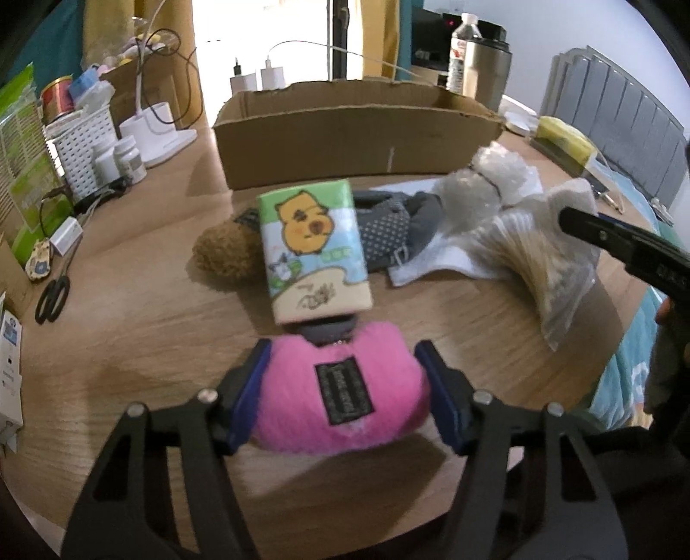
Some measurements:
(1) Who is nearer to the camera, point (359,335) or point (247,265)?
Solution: Point (359,335).
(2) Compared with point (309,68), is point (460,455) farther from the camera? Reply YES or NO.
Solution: NO.
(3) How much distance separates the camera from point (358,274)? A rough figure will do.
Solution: About 12 cm.
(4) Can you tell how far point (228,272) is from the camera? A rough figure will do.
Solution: About 13 cm.
